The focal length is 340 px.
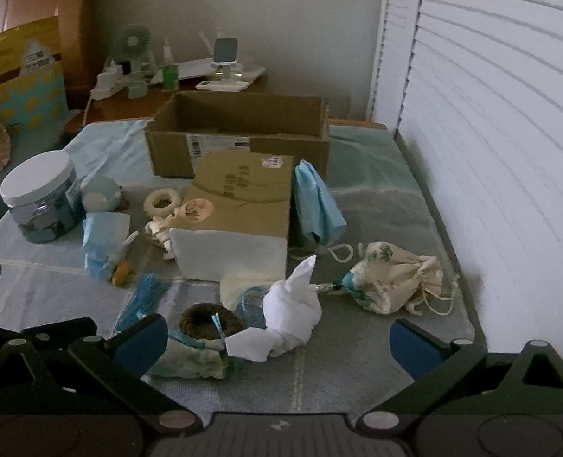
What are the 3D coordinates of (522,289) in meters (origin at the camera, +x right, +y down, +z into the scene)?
(0.190, 0.046, 0.223)

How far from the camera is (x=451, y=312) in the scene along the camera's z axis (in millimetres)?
281

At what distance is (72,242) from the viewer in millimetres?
341

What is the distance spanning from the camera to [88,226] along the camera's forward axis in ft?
1.00

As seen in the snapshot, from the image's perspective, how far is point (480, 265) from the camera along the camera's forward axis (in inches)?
11.65

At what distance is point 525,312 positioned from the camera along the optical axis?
0.705 ft

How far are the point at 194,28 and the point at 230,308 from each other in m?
0.99

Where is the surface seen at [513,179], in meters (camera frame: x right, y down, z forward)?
(0.198, -0.044, 0.248)

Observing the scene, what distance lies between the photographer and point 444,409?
2.22 inches

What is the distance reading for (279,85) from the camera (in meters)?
1.06

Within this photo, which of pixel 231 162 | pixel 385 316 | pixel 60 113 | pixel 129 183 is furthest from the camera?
pixel 60 113

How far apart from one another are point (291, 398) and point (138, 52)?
914 mm

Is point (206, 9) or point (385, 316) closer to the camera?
point (385, 316)

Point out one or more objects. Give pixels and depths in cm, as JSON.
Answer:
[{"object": "nightstand", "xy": [143, 103], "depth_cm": 82.1}, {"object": "white cloth", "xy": [292, 316], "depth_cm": 24.4}, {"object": "drawstring pouch", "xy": [389, 276], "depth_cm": 27.4}, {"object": "brown scrunchie", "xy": [208, 319], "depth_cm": 25.8}, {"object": "louvred door", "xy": [524, 154], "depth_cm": 23.0}, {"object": "pale green cloth", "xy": [190, 360], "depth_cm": 21.6}]

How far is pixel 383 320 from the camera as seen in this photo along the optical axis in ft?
0.90

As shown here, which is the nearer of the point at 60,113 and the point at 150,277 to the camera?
the point at 150,277

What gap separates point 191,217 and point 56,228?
0.645ft

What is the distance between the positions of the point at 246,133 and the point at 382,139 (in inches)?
8.56
